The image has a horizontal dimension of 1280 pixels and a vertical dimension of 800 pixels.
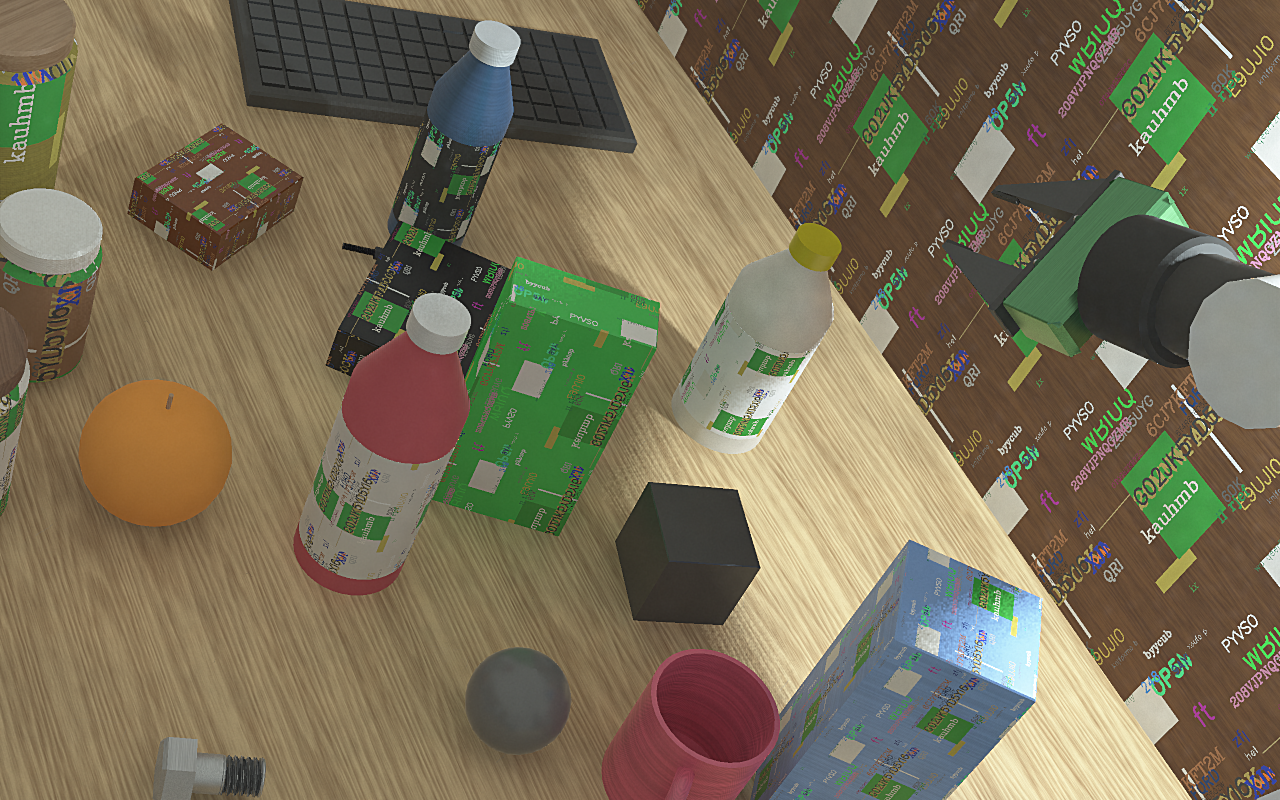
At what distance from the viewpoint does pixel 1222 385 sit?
0.831m

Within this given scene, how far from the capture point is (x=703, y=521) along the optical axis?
1.026 m

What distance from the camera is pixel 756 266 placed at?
1.099 meters

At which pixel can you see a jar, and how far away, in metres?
(49, 275), 0.935 metres

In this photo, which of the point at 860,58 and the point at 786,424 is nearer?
the point at 786,424

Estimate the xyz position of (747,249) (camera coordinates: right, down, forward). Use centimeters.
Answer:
(8.2, -11.5, 132.7)

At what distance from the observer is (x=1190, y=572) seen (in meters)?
1.081

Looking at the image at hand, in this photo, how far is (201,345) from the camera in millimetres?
1059

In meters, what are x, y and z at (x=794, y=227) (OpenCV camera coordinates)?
(0.121, -0.135, 1.367)

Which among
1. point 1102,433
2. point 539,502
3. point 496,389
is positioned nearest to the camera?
point 496,389

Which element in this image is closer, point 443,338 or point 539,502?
point 443,338

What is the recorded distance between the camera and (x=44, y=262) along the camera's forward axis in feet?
3.034

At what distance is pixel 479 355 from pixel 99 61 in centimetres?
41.4

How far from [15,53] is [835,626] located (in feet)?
1.939

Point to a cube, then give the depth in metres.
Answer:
[686,554], 1.003 metres

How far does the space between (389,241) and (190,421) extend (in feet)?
0.835

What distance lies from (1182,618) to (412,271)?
535 mm

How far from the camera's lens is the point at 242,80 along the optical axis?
1243mm

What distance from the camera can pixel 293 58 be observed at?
4.124 ft
